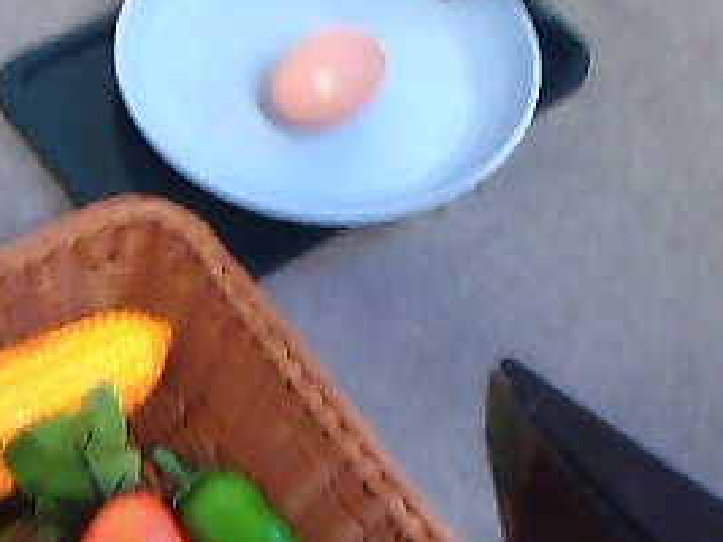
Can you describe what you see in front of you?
A pinkish-brown egg sits on a light blue plate, which rests on a dark, flat item on a grey surface. At the lower left is a brown wicker basket holding a yellow corn cob, a green pepper, and an orange-red item near some green leaves. Part of a dark gripper finger shows at the lower right.

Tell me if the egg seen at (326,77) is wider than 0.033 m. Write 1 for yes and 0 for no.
1

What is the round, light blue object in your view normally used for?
Serving or holding food.

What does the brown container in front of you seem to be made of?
Woven wicker.

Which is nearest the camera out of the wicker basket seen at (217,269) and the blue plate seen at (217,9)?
the wicker basket

